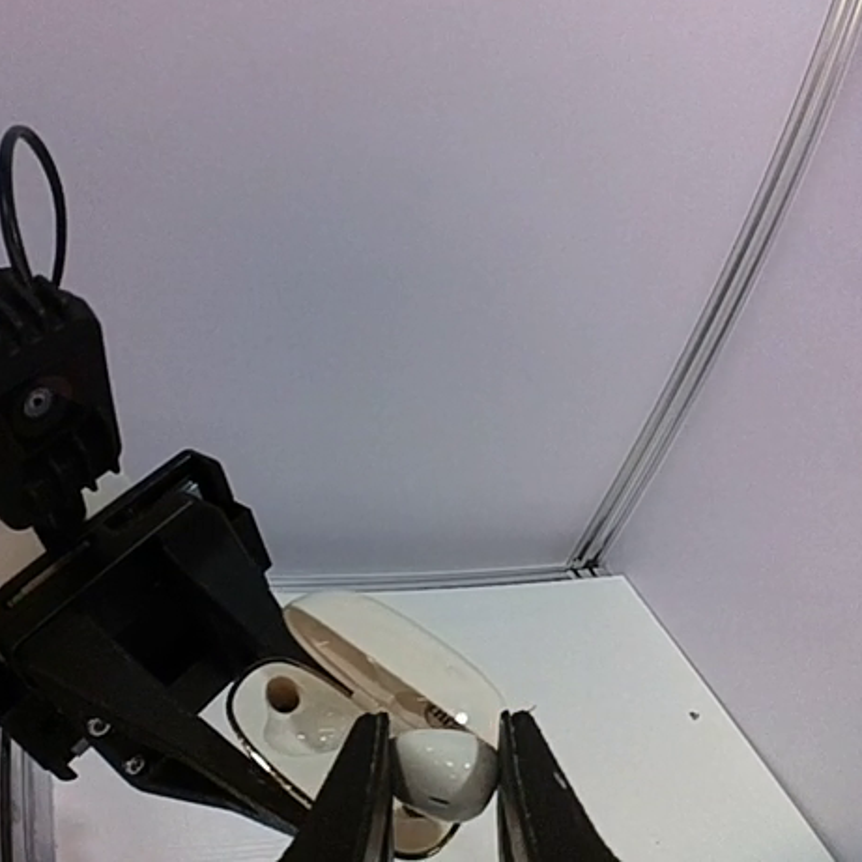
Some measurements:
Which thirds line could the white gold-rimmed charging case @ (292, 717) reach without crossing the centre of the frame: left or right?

Left

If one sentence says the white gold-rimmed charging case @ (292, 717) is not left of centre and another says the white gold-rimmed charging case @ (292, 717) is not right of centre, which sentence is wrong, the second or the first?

The first

